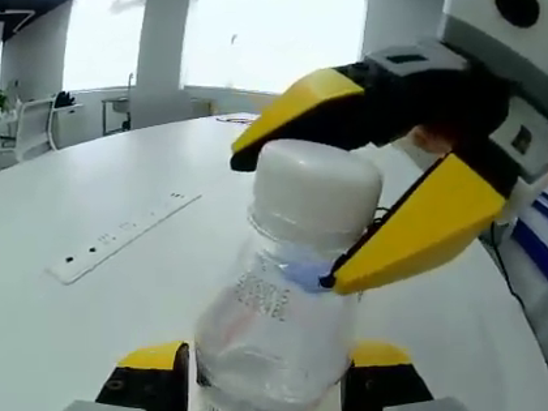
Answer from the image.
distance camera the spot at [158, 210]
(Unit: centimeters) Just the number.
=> 40.0
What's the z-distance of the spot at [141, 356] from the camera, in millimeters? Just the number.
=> 82
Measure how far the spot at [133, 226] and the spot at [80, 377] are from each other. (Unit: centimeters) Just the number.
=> 23.9
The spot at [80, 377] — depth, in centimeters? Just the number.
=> 13.7
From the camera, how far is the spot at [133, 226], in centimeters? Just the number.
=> 34.8
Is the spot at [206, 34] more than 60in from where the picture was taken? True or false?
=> true
